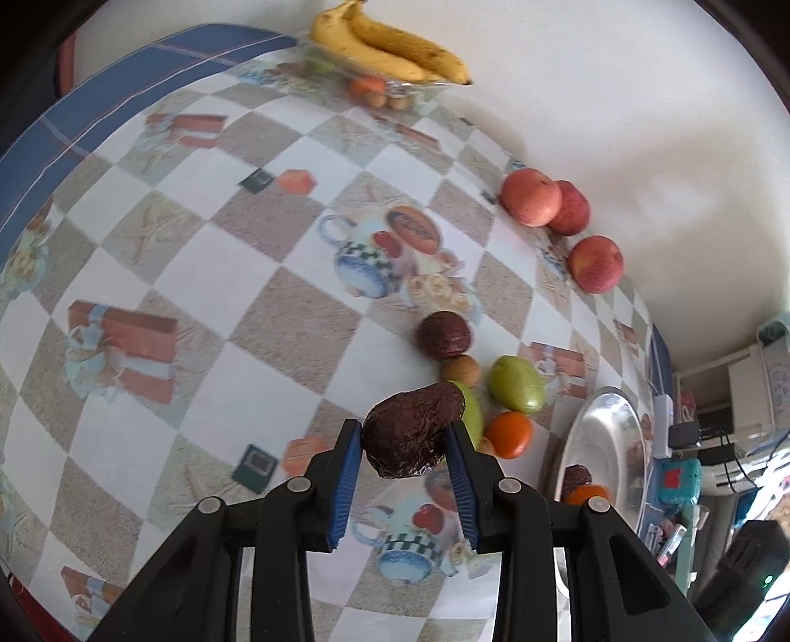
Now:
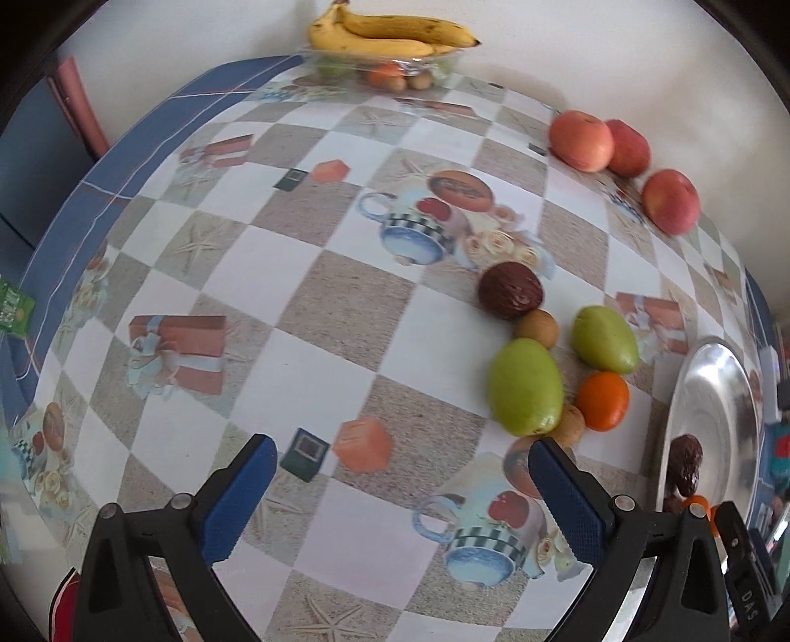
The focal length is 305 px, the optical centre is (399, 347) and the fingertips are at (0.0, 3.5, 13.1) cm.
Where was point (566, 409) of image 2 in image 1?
[480, 440]
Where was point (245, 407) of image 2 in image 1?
[196, 419]
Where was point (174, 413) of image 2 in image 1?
[118, 417]
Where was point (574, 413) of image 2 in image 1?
[486, 444]
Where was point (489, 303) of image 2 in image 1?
[426, 345]
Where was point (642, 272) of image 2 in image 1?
[556, 325]
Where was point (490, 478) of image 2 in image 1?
[413, 493]
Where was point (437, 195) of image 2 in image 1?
[393, 230]
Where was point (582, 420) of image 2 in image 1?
[493, 449]
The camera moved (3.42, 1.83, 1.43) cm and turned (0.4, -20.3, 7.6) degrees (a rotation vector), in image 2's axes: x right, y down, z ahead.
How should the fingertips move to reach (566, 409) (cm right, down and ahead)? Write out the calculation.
In image 1: (480, 440)
Lens distortion: too large to triangulate
Estimated depth ≈ 14.7 cm
Right of the camera ≈ 9.2 cm
Down from the camera ≈ 3.4 cm
Offset = (right, down, depth) - fingertips = (9.2, 3.4, 14.7) - (0.0, 3.5, 13.1) = (9.2, -0.1, 1.6) cm
Between the fingers? no
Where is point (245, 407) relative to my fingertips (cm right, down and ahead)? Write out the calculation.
In image 1: (196, 419)
Lens distortion: too large to triangulate
Estimated depth ≈ 15.2 cm
Right of the camera ≈ -8.6 cm
Down from the camera ≈ 3.3 cm
Offset = (right, down, depth) - fingertips = (-8.6, 3.3, 15.2) - (0.0, 3.5, 13.1) = (-8.6, -0.2, 2.1) cm
Between the fingers? no
